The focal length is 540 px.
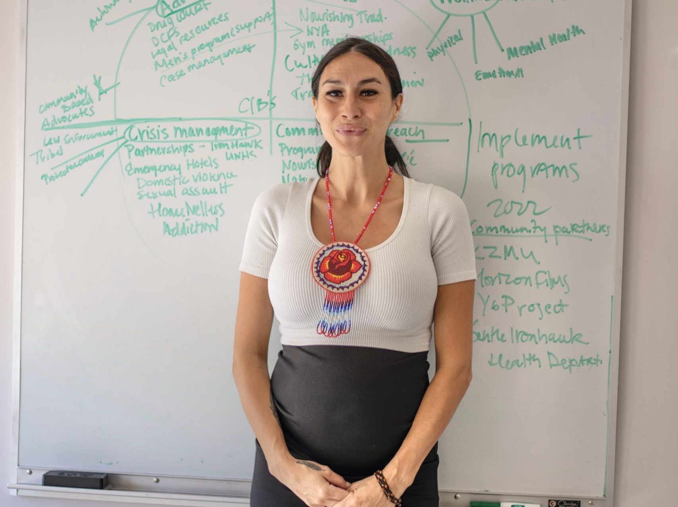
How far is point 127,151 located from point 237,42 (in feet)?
1.51

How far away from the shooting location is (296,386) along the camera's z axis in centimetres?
123

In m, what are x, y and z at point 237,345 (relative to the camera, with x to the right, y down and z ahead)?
(-0.25, 0.23, 1.33)

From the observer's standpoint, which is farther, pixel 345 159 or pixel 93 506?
pixel 93 506

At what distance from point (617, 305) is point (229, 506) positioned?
4.06ft

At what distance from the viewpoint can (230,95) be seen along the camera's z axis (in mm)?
1562

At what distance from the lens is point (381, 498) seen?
3.68 feet

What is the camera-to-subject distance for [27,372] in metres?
1.65

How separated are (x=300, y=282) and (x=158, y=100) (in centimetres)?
77

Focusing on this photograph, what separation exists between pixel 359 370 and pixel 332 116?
23.7 inches

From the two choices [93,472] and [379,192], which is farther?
[93,472]

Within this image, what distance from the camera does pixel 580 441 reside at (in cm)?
149

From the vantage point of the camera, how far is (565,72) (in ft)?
4.83

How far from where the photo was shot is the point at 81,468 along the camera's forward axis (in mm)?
1635

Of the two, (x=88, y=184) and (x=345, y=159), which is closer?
(x=345, y=159)

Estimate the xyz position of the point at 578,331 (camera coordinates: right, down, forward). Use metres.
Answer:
(0.67, 0.22, 1.49)

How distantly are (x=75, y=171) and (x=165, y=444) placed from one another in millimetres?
862

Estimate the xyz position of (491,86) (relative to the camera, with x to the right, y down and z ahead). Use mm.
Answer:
(423, -465, 1490)

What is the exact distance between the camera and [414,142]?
1.52m

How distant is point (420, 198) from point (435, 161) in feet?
0.85

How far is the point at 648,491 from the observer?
1.50 meters
